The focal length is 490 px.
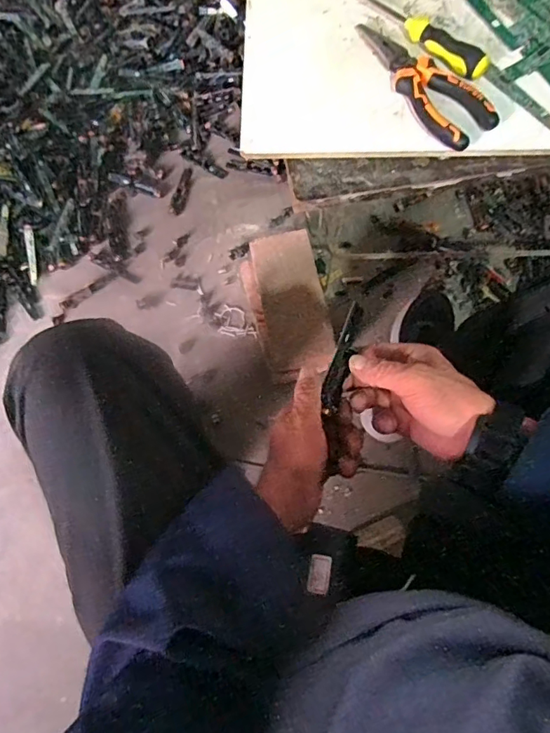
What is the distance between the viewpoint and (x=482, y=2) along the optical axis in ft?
1.493

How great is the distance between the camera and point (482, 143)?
0.426 metres

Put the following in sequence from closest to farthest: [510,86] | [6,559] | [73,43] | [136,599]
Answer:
1. [136,599]
2. [510,86]
3. [6,559]
4. [73,43]

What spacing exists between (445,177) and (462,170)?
0.053 feet

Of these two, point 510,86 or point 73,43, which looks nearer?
point 510,86

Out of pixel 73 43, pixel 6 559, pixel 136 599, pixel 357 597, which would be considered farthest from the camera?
pixel 73 43

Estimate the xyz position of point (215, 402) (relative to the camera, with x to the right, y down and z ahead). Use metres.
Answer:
(-0.100, 0.060, 0.821)

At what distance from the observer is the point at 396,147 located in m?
0.440

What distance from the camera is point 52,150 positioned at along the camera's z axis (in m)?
0.870

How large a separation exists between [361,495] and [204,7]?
962mm

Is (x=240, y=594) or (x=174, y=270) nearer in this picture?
(x=240, y=594)

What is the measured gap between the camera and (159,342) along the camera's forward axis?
2.790ft

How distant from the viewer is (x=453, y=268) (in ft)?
2.806

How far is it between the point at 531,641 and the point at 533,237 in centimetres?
75.4

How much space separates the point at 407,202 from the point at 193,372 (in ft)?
1.596

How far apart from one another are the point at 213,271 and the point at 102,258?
0.205m

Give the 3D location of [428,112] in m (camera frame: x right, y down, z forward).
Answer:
(0.132, -0.219, 0.421)

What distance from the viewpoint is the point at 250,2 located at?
468mm

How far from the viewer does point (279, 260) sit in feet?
2.554

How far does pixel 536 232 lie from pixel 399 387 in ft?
2.165

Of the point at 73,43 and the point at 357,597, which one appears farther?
the point at 73,43

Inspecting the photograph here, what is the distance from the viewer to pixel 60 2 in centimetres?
95.9

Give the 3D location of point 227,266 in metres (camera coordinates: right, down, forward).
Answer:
(-0.086, -0.180, 0.879)
